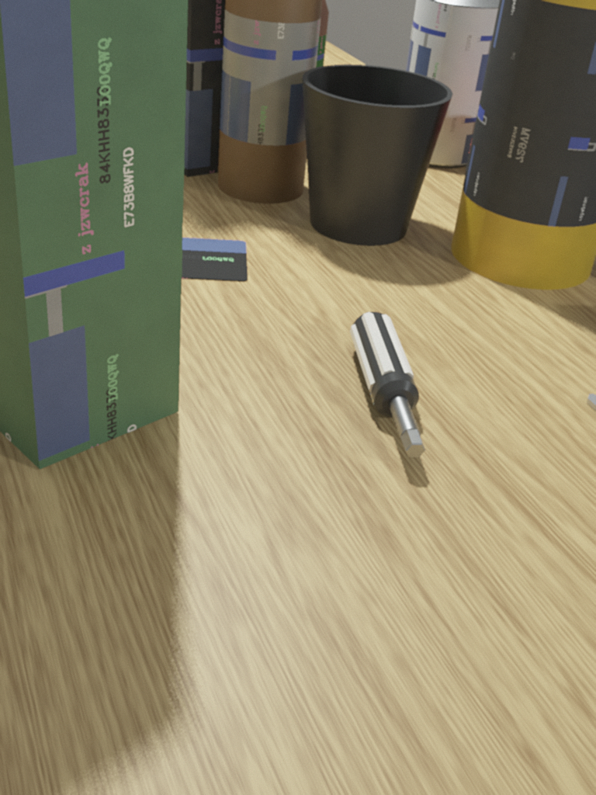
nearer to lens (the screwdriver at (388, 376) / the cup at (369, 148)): The screwdriver.
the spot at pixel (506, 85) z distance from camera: 495 millimeters.
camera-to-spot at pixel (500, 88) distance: 500 millimeters.
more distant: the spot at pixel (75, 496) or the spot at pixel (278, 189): The spot at pixel (278, 189).
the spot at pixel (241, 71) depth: 570 millimeters.
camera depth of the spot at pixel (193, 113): 617 millimeters.
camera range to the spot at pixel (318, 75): 566 millimeters.
